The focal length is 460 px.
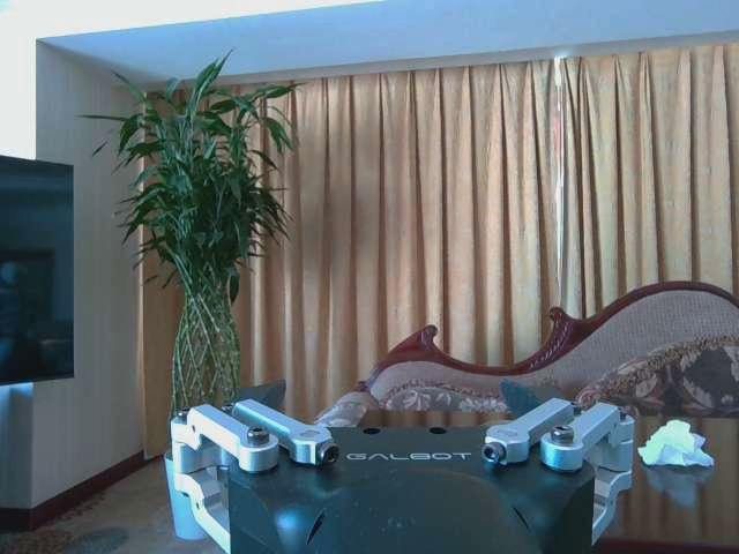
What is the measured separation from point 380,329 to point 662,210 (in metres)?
1.690

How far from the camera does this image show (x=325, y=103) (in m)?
2.733

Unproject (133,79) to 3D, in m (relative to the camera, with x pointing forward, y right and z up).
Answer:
(2.518, -1.324, 1.139)

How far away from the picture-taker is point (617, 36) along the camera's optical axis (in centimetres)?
222.3

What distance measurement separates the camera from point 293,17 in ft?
6.545

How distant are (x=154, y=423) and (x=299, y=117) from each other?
2.100 m

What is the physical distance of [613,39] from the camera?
2.260m

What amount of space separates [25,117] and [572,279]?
112.38 inches

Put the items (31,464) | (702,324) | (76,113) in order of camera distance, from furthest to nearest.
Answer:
(76,113)
(31,464)
(702,324)

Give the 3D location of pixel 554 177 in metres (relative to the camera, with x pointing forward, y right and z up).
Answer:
(2.518, 1.021, 0.589)

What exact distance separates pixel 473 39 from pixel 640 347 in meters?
1.620

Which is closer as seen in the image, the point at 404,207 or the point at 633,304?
the point at 633,304

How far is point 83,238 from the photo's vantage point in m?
2.388

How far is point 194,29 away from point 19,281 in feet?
4.387

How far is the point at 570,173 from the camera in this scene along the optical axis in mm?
2511

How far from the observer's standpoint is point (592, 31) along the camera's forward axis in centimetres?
217.8

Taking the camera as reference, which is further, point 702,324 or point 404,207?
point 404,207

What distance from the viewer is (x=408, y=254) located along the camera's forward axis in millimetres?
2635

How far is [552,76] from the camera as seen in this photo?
2.538 metres

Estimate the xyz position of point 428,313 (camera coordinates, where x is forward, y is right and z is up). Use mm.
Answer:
(2619, 333, -174)

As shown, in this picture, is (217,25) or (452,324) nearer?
(217,25)

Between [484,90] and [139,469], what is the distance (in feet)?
9.965

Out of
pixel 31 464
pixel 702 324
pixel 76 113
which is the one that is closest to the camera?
pixel 702 324
